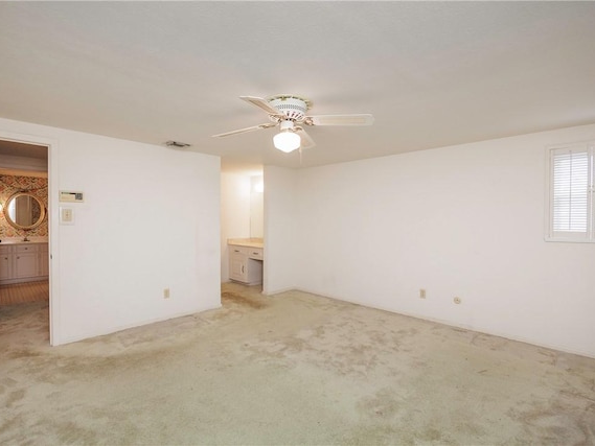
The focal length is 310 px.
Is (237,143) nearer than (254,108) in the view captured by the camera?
No

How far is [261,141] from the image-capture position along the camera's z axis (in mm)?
3661

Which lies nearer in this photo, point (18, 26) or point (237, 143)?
point (18, 26)

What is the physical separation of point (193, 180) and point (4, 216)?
195 inches

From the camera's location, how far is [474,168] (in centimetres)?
380

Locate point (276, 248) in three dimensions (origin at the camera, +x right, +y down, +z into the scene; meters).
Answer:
(-0.38, 0.45, 5.49)

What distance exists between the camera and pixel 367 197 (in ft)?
15.9

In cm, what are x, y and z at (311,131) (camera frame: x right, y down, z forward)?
(14, -97, 324)

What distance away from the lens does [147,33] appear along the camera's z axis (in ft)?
5.04

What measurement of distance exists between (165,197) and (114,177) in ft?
2.15

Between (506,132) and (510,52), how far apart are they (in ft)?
6.27

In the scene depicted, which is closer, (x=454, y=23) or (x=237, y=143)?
(x=454, y=23)

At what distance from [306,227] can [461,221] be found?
2628 millimetres

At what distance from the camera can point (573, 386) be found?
257 cm

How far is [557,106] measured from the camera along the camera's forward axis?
258cm

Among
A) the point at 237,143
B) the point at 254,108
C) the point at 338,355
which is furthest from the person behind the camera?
the point at 237,143

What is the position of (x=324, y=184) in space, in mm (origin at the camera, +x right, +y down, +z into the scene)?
(475, -679, 5420)

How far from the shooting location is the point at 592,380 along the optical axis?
2662mm

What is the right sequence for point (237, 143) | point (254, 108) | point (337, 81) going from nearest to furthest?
point (337, 81), point (254, 108), point (237, 143)

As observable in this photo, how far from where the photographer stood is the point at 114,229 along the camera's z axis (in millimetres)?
3675

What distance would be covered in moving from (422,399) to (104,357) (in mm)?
2908

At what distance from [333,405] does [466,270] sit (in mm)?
2565

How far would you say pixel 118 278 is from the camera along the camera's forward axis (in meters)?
3.72
